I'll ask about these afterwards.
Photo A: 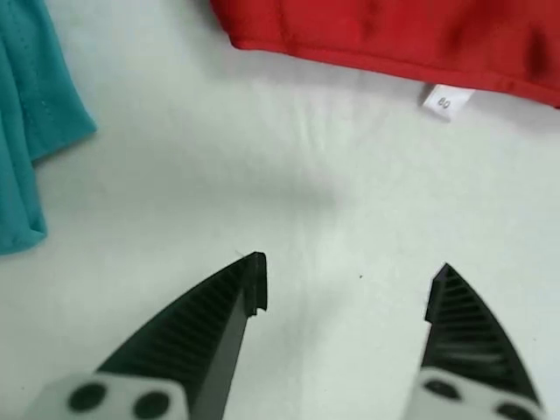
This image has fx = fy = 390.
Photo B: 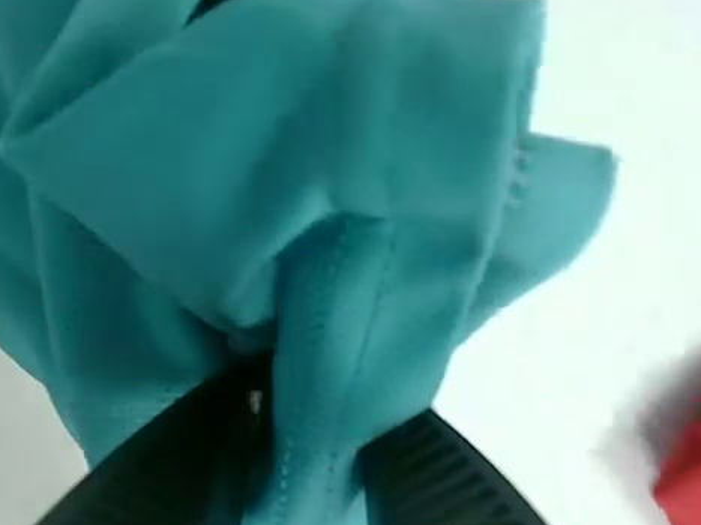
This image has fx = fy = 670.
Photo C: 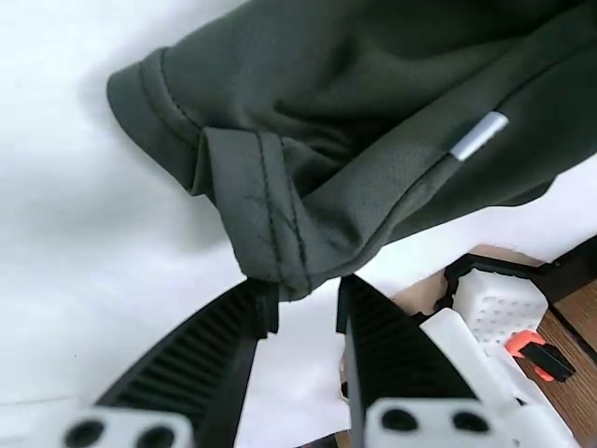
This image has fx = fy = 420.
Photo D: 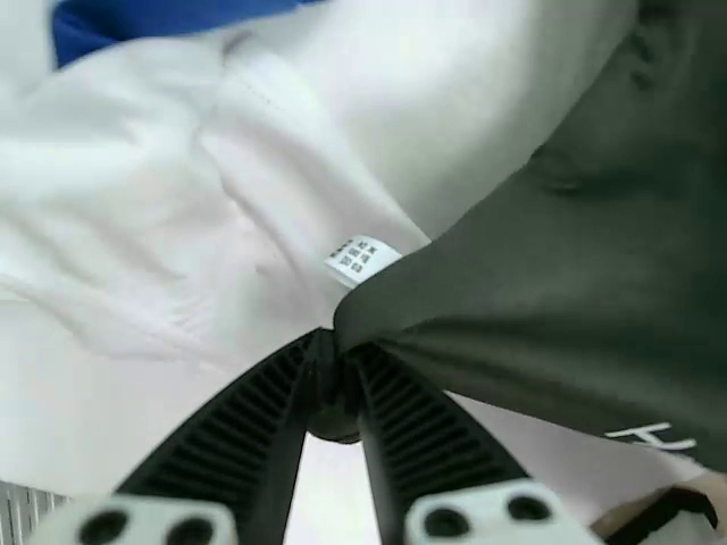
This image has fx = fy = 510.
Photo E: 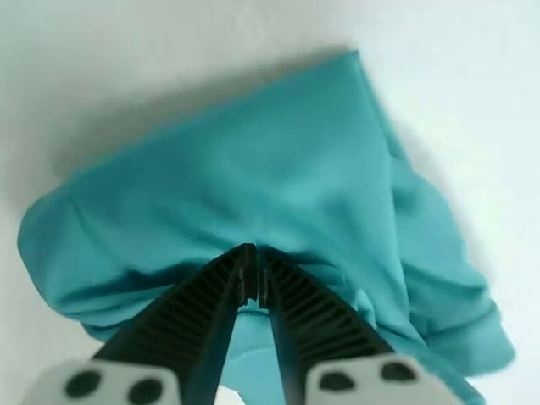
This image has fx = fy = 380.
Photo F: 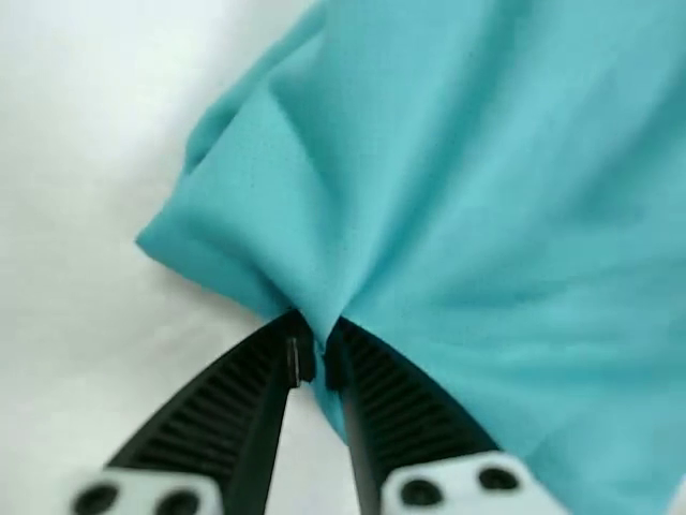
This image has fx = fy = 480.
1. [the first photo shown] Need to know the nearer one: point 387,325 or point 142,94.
point 142,94
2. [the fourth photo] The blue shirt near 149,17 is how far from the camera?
approx. 16.5 centimetres
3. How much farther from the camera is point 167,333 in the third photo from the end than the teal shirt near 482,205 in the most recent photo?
6.8 centimetres
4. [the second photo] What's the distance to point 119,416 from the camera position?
approx. 13.9 centimetres
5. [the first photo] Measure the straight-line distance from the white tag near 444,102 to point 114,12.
approx. 12.2 centimetres
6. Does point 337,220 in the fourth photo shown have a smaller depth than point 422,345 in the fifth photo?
no
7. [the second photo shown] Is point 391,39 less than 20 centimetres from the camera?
yes
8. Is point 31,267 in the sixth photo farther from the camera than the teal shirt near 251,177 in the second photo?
yes
